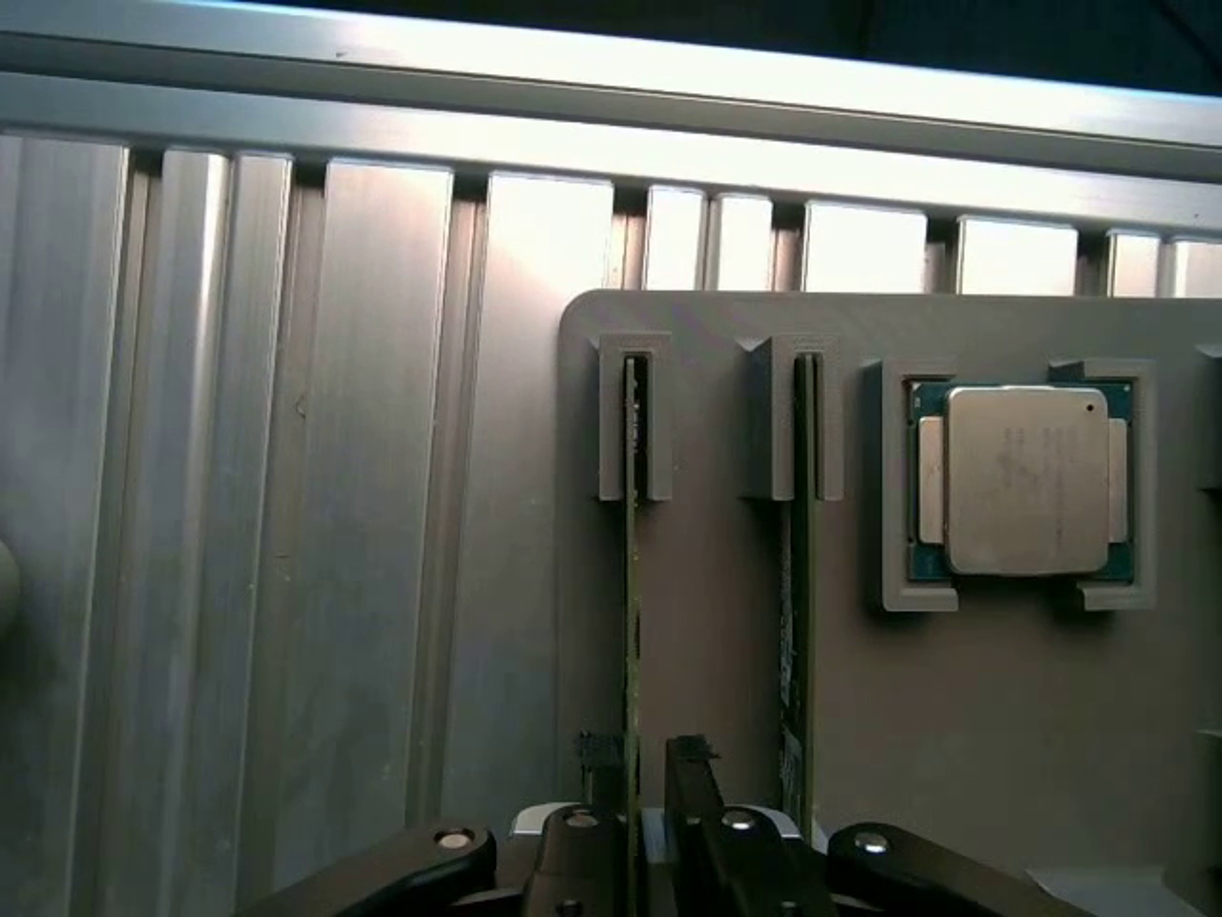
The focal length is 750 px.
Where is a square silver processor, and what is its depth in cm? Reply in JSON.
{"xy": [1028, 514], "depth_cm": 16.8}
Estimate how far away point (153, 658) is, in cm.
18.3
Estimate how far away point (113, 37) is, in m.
0.182
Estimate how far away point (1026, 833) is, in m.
0.182
